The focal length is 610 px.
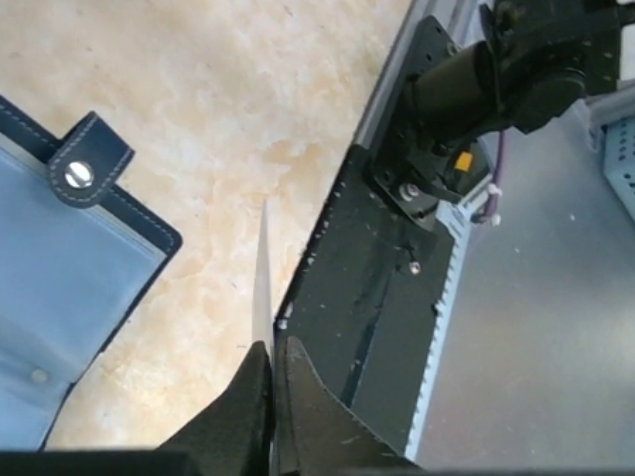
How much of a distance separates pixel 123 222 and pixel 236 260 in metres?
0.099

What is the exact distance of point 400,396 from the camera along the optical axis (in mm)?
380

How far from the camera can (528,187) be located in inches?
23.34

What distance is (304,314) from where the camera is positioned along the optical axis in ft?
1.129

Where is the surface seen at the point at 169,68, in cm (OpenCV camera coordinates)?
(-7.9, -8.9, 32.2)

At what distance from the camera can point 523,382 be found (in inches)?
19.43

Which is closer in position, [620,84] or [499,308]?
[499,308]

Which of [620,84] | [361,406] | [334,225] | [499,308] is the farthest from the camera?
[620,84]

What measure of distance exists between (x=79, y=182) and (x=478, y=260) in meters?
0.356

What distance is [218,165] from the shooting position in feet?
1.080

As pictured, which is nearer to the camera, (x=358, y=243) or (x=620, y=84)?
(x=358, y=243)

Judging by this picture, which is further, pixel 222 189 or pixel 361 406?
pixel 361 406

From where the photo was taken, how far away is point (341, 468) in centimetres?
7.4

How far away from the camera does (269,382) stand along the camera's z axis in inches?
4.42

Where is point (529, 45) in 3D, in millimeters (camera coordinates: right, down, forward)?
(125, -114, 377)

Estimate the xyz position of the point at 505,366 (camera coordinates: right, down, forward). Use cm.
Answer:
(14.5, 10.1, 48.0)

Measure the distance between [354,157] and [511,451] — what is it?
0.246 meters

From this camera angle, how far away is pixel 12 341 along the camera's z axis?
0.213 m

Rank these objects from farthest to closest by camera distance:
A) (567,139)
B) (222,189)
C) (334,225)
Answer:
1. (567,139)
2. (334,225)
3. (222,189)

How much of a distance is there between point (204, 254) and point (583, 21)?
25.3 cm

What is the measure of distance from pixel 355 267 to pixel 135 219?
18.1cm

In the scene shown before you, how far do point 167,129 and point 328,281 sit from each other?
0.421ft

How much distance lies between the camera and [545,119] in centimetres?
41.1
